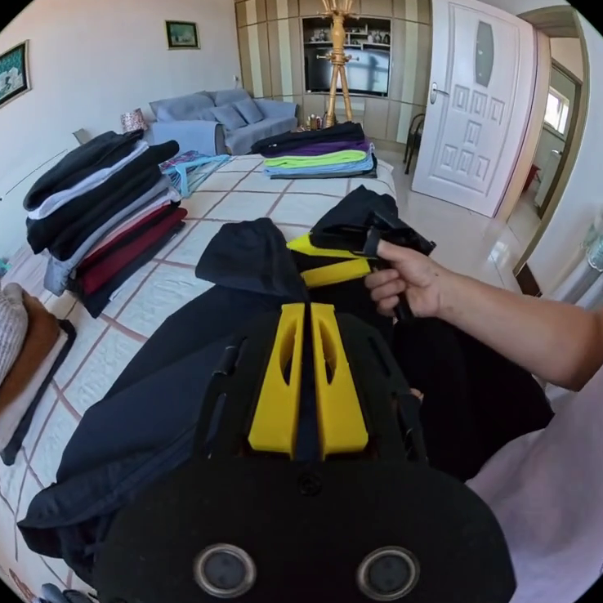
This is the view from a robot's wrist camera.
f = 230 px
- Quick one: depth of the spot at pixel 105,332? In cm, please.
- Along the camera's viewing axis, the spot at pixel 105,332 is 43.5 cm out.
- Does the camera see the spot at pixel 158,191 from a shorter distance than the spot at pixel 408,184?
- yes
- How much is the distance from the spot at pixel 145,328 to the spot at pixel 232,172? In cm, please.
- The distance separating the spot at pixel 145,328 and the spot at pixel 232,172 is roughly 91.3 cm.
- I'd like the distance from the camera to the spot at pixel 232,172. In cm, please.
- Seen from the camera, the spot at pixel 232,172 lies at a depth of 102.3 cm.
